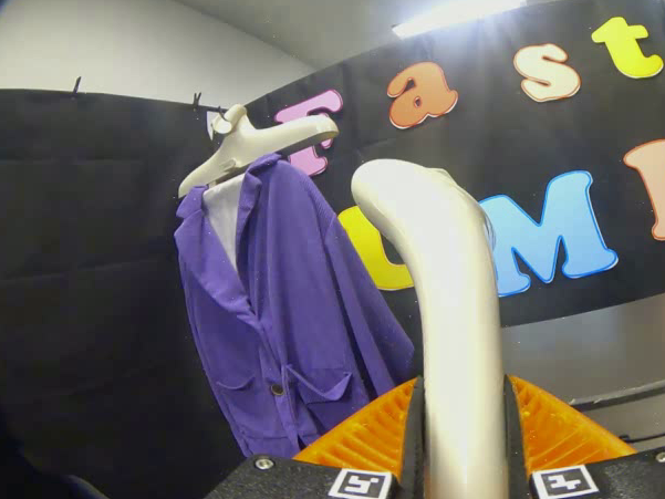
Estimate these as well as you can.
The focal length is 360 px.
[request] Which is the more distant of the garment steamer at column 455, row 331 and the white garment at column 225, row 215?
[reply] white garment
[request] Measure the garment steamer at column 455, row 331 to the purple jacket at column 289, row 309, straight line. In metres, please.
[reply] 0.419
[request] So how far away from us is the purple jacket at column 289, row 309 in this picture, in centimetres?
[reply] 52.0
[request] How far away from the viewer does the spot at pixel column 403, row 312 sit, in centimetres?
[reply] 102.6
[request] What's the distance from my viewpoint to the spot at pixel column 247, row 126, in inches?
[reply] 25.0
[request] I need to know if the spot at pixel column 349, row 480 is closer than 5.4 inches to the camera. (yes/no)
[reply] Yes
